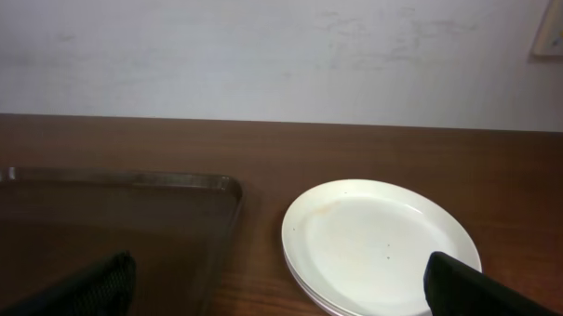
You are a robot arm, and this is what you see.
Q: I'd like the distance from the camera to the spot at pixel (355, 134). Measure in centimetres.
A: roughly 57 centimetres
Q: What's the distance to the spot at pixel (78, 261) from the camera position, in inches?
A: roughly 12 inches
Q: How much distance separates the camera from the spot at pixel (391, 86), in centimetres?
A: roughly 56 centimetres
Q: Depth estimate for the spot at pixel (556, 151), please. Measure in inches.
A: roughly 19 inches
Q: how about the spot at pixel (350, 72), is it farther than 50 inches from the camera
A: no
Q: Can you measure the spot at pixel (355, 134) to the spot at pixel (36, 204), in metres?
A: roughly 0.51 metres
